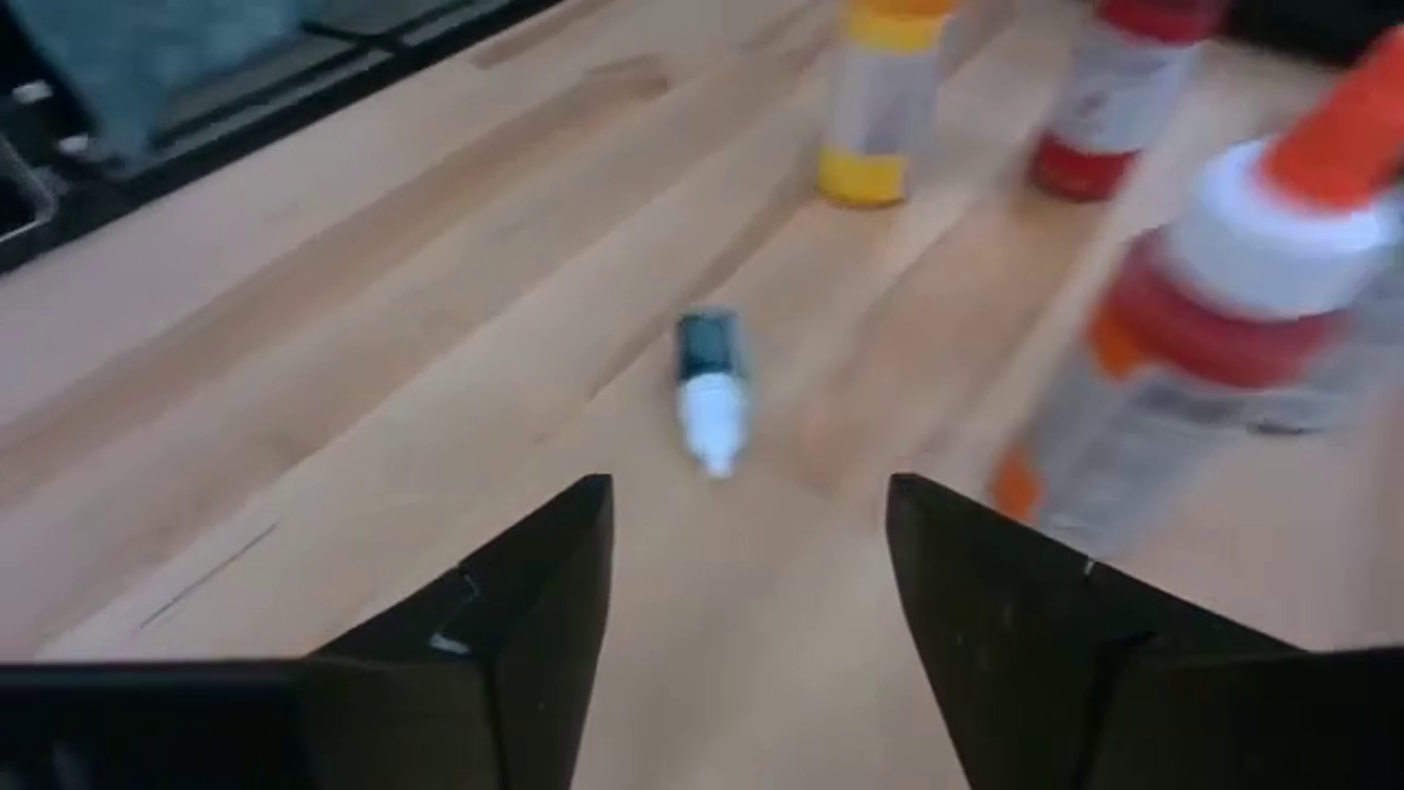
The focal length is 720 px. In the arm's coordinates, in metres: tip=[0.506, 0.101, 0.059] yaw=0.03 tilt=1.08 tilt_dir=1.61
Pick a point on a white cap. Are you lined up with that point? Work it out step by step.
White cap: at (1280, 260)
Spot straight below the gripper: (750, 665)
Offset right in the image ~ 0.078 m
Offset up in the image ~ 0.026 m
Image right, in the arm's axes = (cos(yaw), sin(yaw)) = (cos(0.03), sin(0.03)) = (1.000, 0.030)
Image up, in the arm's axes = (-sin(yaw), cos(yaw)) = (-0.030, 1.000)
Move = offset right * image right + offset up * image up = 0.078 * (1.000, 0.030) + 0.026 * (-0.030, 1.000) = (0.077, 0.028) m
Target = tip + move = (0.506, 0.101) + (0.077, 0.028) = (0.583, 0.129) m
Distance to move = sqrt(0.077**2 + 0.028**2) = 0.082 m
Lined up (within 0.02 m)? 0.082 >= 0.02, so no
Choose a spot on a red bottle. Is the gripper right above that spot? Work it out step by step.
Red bottle: at (1144, 34)
Spot straight below the gripper: (750, 665)
Offset right in the image ~ 0.125 m
Offset up in the image ~ 0.164 m
Image right, in the arm's axes = (cos(yaw), sin(yaw)) = (cos(0.03), sin(0.03)) = (1.000, 0.030)
Image up, in the arm's axes = (-sin(yaw), cos(yaw)) = (-0.030, 1.000)
Move = offset right * image right + offset up * image up = 0.125 * (1.000, 0.030) + 0.164 * (-0.030, 1.000) = (0.120, 0.168) m
Target = tip + move = (0.506, 0.101) + (0.120, 0.168) = (0.626, 0.269) m
Distance to move = sqrt(0.120**2 + 0.168**2) = 0.206 m
Lined up (within 0.02 m)? 0.206 >= 0.02, so no
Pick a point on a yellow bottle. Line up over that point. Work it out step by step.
Yellow bottle: at (885, 88)
Spot straight below the gripper: (750, 665)
Offset right in the image ~ 0.048 m
Offset up in the image ~ 0.159 m
Image right, in the arm's axes = (cos(yaw), sin(yaw)) = (cos(0.03), sin(0.03)) = (1.000, 0.030)
Image up, in the arm's axes = (-sin(yaw), cos(yaw)) = (-0.030, 1.000)
Move = offset right * image right + offset up * image up = 0.048 * (1.000, 0.030) + 0.159 * (-0.030, 1.000) = (0.043, 0.160) m
Target = tip + move = (0.506, 0.101) + (0.043, 0.160) = (0.549, 0.261) m
Distance to move = sqrt(0.043**2 + 0.160**2) = 0.166 m
Lined up to begin with (within 0.02 m)? 0.166 >= 0.02, so no
